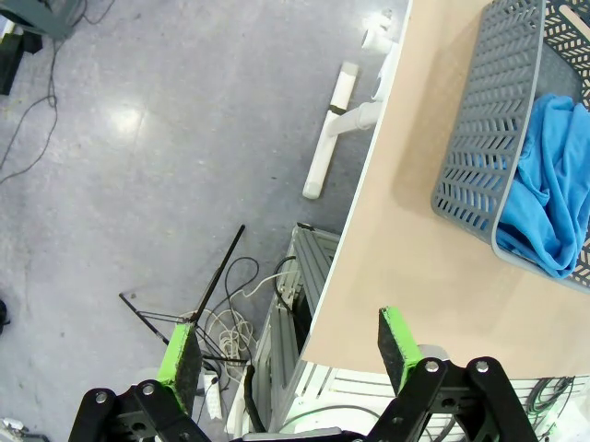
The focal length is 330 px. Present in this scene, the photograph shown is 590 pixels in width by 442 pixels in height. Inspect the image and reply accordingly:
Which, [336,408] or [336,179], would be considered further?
[336,179]

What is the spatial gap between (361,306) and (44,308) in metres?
1.561

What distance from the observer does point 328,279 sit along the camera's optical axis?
0.357 meters

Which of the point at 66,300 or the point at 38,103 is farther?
the point at 66,300

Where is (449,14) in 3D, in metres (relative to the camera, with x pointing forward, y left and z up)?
(0.299, -0.178, 0.240)

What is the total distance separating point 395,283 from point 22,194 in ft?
4.995

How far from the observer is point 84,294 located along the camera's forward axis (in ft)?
4.045

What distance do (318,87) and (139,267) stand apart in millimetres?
974

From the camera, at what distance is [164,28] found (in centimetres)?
102.9

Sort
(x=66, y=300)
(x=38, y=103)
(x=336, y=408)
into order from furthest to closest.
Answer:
(x=66, y=300) > (x=38, y=103) > (x=336, y=408)

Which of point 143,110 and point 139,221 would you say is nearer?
point 143,110

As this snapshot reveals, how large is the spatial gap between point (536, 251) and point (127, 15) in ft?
4.659

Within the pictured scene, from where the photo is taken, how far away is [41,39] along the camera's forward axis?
0.960 metres

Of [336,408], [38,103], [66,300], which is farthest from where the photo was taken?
[66,300]

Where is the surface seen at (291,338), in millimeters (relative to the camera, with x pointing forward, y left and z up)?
(833, 7, -300)

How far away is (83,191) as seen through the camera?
1.138 m

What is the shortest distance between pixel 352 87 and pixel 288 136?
299 mm

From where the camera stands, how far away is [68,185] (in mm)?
1127

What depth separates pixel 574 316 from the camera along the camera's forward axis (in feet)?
1.375

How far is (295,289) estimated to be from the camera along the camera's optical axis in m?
1.035

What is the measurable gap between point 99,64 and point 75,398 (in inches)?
65.36

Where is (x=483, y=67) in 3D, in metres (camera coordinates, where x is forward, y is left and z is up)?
(0.284, -0.199, 0.164)

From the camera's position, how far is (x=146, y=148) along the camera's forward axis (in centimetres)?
112.7
